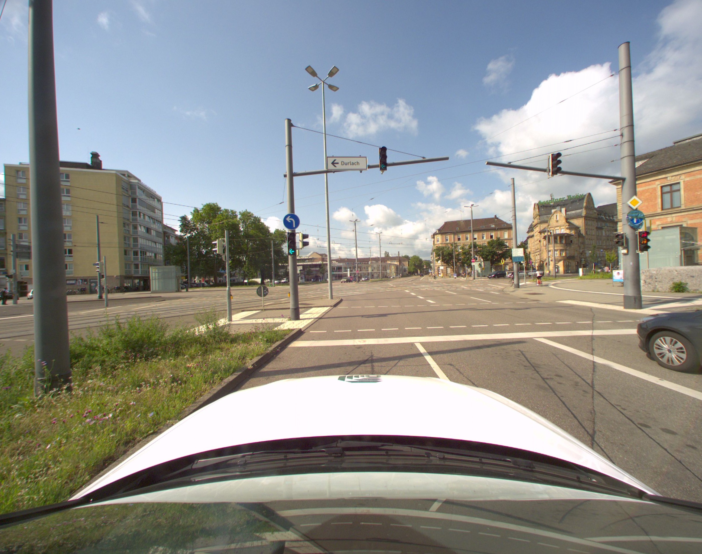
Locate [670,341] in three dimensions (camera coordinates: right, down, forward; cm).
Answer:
(499, 103, 415)

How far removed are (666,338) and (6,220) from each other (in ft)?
255

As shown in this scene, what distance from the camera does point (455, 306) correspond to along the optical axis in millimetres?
13045

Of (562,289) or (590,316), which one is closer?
(590,316)

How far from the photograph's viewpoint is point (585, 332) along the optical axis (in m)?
6.80

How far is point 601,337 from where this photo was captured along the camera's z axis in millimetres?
6165

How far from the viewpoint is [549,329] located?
7.21 meters

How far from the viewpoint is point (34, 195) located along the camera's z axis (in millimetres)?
3239

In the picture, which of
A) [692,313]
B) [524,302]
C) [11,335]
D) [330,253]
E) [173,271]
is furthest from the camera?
[173,271]

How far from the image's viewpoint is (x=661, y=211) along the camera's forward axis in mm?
26337

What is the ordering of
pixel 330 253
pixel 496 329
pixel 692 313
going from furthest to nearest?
pixel 330 253 > pixel 496 329 > pixel 692 313

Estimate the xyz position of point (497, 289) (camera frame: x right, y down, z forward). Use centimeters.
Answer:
(1300, 130, 2407)

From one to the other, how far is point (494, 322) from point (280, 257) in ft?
239

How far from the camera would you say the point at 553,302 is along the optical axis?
1402cm

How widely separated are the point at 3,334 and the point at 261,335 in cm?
1046

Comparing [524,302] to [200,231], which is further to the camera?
[200,231]

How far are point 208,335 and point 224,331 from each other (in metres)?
0.36

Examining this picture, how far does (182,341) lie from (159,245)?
74000 millimetres

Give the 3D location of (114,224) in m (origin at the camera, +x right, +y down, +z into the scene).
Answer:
(-45.51, -9.56, 49.45)

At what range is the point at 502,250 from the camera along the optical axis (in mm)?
77955

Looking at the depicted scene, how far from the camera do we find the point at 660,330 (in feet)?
14.1

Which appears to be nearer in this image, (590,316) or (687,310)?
(687,310)

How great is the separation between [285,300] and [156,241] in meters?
62.0
